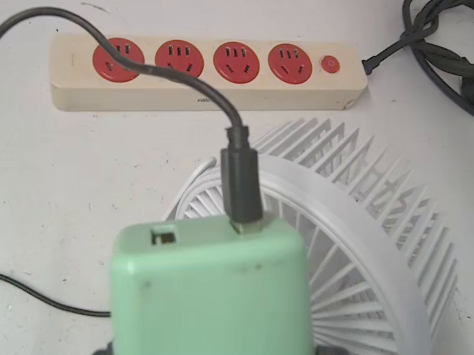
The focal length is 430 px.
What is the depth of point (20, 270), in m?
0.26
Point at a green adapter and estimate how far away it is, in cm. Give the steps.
Pixel: (210, 297)
Edges: (113, 354), (314, 346)
Size in the image = sqrt((314 - 113)**2 + (354 - 346)**2) = 201 px
Real size ~ 3.7 cm
Depth = focal length * real size / size in the image = 430 * 3.7 / 201 = 7.9 cm
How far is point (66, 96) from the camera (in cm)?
30.5
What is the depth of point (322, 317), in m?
0.17
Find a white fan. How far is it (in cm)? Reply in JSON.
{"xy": [351, 195], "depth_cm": 17.1}
